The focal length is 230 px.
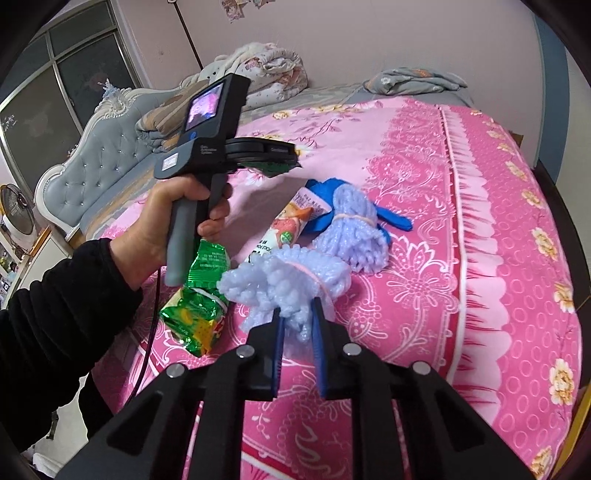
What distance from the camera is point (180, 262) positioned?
0.635ft

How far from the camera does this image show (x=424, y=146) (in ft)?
1.052

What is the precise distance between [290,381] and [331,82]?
6.218 feet

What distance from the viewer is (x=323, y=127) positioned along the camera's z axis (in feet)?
1.612

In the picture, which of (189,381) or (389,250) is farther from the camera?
(389,250)

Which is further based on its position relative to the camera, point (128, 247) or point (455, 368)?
point (128, 247)

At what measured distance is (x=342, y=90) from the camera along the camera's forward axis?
3.706 feet

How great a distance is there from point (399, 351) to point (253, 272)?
11.0 centimetres

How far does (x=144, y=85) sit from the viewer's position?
52.29 inches

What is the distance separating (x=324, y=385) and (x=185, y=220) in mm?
185

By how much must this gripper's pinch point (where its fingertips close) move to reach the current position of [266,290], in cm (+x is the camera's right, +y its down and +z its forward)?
(-1.8, -1.5, -0.5)

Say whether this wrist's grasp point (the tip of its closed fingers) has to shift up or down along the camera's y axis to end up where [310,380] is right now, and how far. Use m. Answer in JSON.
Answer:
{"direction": "down", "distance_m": 0.049}

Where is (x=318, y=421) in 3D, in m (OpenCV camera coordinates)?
(0.014, 0.103, 0.109)

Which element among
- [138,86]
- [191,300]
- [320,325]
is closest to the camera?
[320,325]

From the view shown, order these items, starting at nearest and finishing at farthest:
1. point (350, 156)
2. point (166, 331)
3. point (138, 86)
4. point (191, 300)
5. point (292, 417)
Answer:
point (292, 417) → point (191, 300) → point (166, 331) → point (350, 156) → point (138, 86)

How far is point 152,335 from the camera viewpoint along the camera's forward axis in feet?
0.620

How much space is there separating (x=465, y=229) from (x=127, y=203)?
1079 millimetres

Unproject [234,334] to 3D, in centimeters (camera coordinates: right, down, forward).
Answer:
(-5.0, 6.8, 17.2)

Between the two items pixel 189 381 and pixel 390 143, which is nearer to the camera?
pixel 189 381

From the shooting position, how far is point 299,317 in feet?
0.372

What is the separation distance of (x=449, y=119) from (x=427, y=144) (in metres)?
0.195

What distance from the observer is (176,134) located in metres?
1.282

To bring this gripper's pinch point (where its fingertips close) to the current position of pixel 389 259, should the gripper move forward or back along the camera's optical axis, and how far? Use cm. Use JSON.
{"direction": "forward", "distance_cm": 6.4}

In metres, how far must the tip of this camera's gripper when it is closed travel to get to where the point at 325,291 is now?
0.021

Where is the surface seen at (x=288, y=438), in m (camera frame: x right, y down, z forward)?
(-0.004, 0.111, 0.101)

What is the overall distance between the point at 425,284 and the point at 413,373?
0.409ft

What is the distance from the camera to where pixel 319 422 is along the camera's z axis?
108 millimetres
